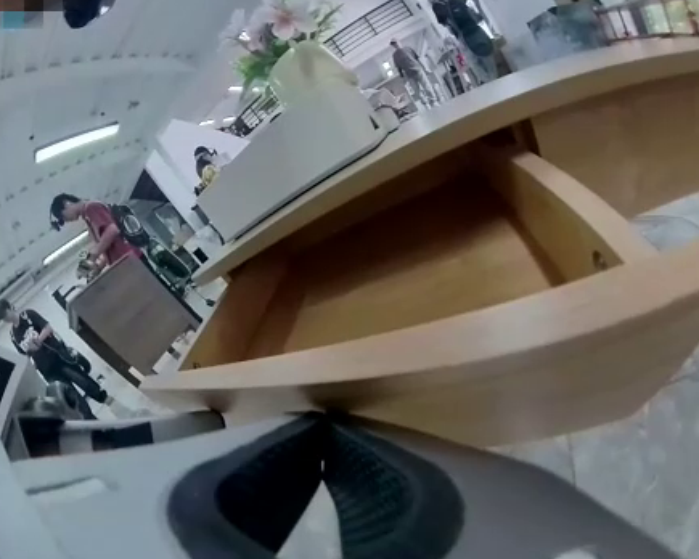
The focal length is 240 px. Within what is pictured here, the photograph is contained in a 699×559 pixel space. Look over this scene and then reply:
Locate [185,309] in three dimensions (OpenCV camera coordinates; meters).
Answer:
(-1.025, 0.181, 1.315)

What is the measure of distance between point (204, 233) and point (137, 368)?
3433 millimetres

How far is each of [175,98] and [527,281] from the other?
4834 mm

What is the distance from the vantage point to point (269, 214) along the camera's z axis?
0.951ft

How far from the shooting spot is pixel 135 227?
139.3 cm

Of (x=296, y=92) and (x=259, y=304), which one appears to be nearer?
(x=296, y=92)

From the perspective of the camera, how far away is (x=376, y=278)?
0.800 ft

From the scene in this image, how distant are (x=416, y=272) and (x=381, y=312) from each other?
0.162 feet

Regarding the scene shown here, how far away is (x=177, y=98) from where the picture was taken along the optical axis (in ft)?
9.225

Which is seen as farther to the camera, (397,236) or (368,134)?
(397,236)

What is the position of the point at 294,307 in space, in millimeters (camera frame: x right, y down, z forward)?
(-67, 35, 293)

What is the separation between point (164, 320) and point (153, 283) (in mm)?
232

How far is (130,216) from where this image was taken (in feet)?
4.502

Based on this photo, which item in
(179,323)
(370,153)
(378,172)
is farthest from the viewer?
(179,323)

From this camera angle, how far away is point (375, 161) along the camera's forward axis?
15.1cm

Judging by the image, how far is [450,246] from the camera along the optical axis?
0.216 meters

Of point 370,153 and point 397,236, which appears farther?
point 397,236

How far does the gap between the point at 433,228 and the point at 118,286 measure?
1.519 metres

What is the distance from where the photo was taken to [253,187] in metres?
0.269

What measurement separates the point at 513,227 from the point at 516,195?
0.100 feet

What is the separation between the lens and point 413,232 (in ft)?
0.871

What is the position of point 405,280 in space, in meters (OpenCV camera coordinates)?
(0.051, 0.001, 0.220)

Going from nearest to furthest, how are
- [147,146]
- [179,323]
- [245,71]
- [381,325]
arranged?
1. [381,325]
2. [245,71]
3. [179,323]
4. [147,146]
